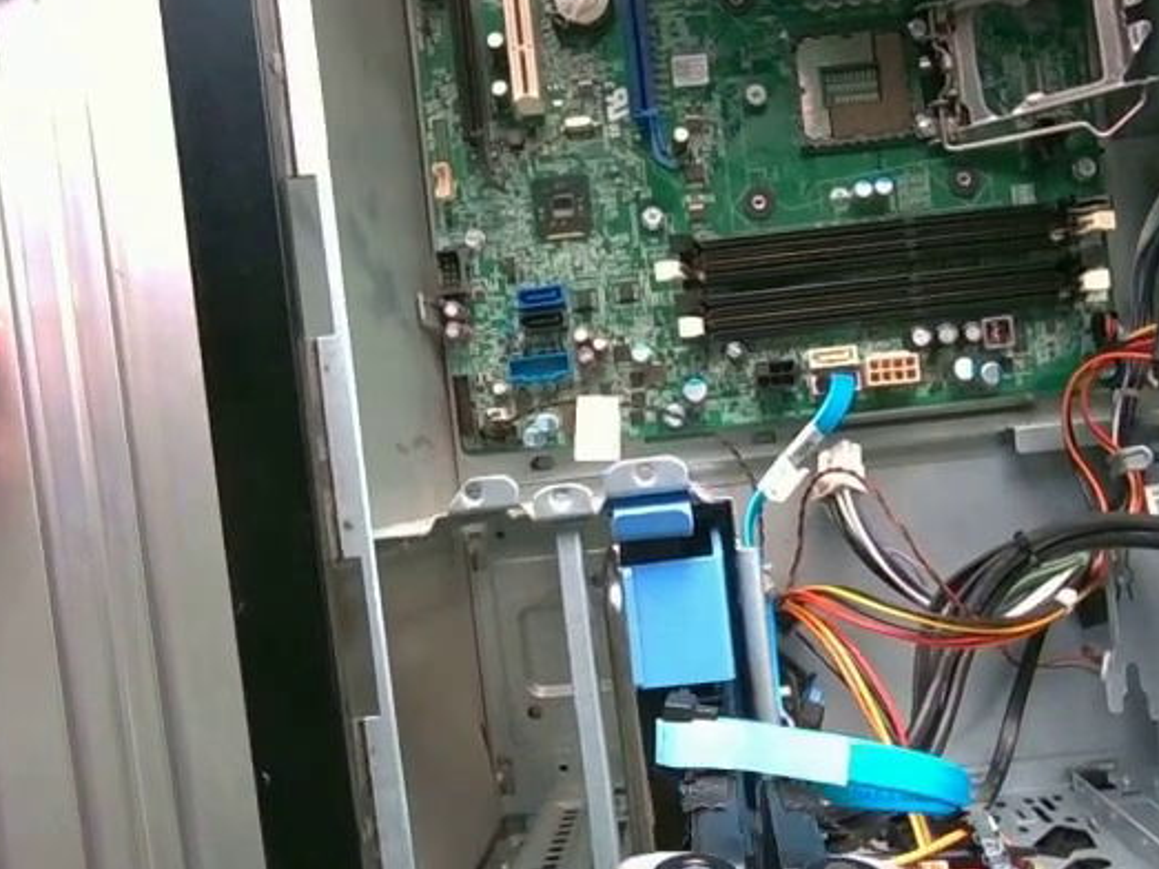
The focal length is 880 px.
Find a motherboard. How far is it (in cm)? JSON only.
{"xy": [734, 178], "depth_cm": 32.2}
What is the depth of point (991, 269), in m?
0.316
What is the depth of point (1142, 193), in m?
0.328
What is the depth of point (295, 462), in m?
0.169
